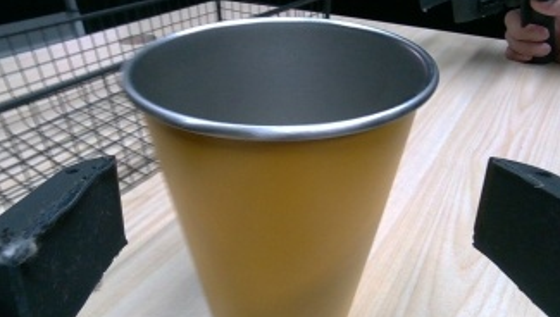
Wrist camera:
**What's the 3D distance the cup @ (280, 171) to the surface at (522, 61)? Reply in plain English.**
Going straight from the cup @ (280, 171) to the surface at (522, 61) covers 42.7 cm.

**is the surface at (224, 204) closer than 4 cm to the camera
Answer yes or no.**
No.

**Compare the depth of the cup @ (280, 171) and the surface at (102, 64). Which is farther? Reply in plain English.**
Between the cup @ (280, 171) and the surface at (102, 64), the more distant from the lens is the surface at (102, 64).

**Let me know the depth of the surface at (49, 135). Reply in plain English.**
In this image, the depth of the surface at (49, 135) is roughly 28.8 cm.

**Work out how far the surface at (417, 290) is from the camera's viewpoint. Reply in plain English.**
From the lens, the surface at (417, 290) is about 17.3 cm away.

